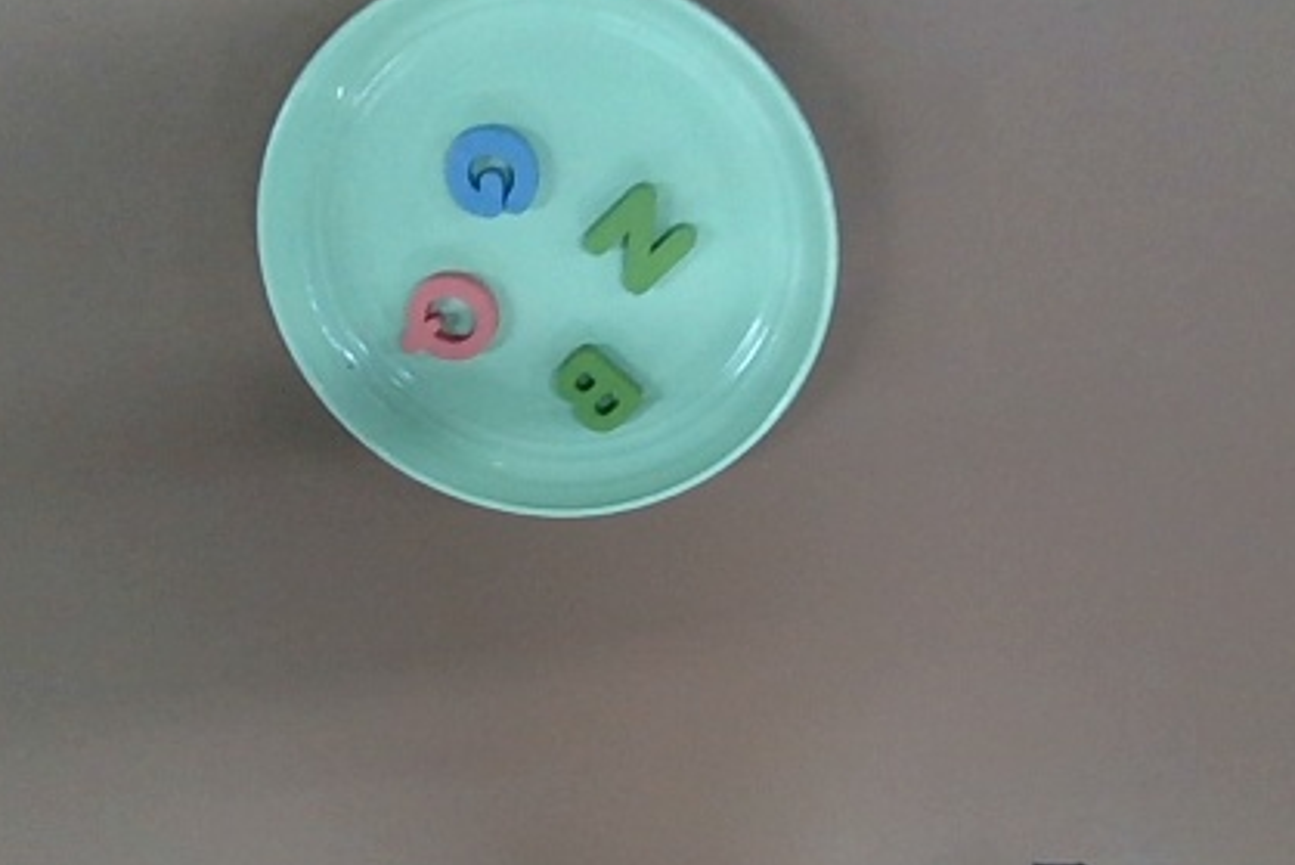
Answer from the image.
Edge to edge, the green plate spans 195 millimeters.
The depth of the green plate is 416 millimeters.
